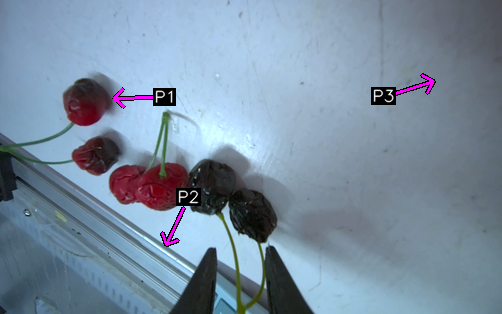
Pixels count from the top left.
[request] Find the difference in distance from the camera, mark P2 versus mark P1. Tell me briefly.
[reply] Just about 30 mm.
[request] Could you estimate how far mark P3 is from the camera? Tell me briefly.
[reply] 68 mm or so.
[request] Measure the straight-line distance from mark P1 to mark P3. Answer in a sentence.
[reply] My estimate is 173 mm.
